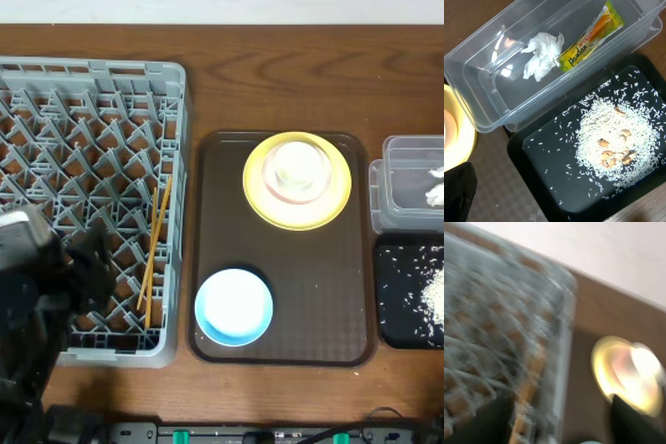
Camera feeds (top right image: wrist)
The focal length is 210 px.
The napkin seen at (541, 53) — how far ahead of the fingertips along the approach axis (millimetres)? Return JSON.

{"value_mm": 282}

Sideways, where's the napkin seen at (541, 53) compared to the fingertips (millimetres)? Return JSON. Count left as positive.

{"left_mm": 60}

